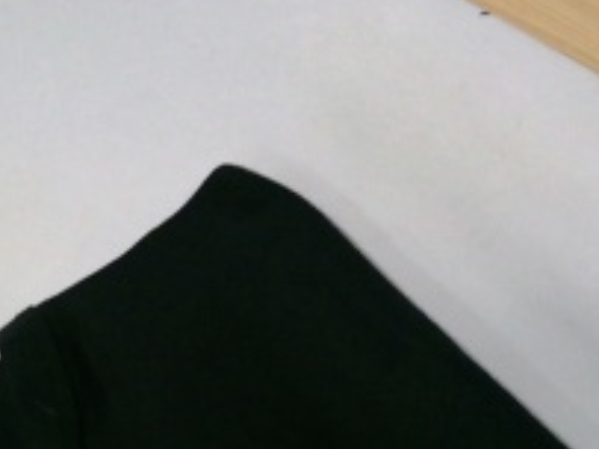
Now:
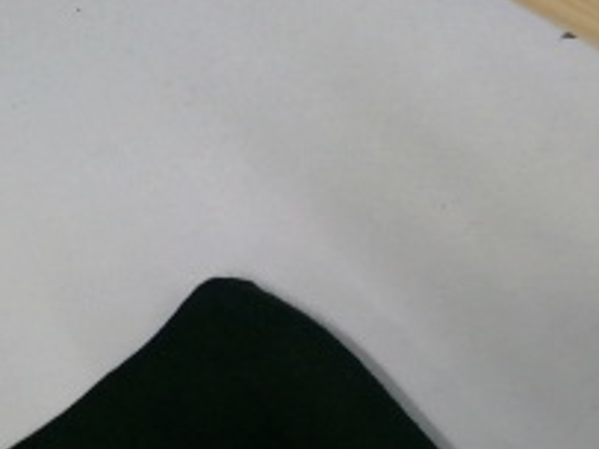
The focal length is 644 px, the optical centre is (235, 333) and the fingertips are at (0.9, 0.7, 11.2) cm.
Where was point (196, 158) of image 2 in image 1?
[213, 94]
